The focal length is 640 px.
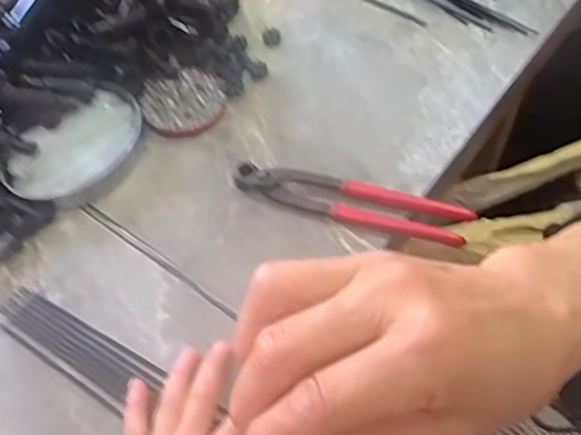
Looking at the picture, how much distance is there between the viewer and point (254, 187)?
542 mm

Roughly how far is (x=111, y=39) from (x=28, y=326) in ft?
0.91

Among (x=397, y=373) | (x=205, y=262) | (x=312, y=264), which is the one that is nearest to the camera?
(x=397, y=373)

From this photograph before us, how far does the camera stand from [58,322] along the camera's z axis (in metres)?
0.50

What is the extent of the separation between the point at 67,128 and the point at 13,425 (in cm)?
26.8

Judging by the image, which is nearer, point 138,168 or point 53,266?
point 53,266

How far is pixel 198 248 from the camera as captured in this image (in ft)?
1.74

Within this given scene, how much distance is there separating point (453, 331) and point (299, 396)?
2.11 inches

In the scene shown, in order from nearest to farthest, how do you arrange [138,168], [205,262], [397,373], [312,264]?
[397,373] < [312,264] < [205,262] < [138,168]

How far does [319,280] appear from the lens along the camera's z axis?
222 millimetres

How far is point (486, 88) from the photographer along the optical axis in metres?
0.61

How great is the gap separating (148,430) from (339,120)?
31.9 cm

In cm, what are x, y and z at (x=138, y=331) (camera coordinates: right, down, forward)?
(-11.7, 8.8, 49.0)

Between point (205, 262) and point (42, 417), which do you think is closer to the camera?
point (42, 417)

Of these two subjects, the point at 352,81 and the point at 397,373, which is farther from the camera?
the point at 352,81

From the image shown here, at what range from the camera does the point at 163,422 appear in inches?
16.86

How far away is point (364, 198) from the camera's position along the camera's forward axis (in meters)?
0.53

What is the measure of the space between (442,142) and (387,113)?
63 mm

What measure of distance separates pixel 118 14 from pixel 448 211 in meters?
0.37

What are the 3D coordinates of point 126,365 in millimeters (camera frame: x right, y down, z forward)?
(-122, 110, 473)

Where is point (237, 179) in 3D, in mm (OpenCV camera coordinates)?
(-45, -33, 544)

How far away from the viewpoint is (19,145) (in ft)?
1.85

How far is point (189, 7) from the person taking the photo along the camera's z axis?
2.118 feet
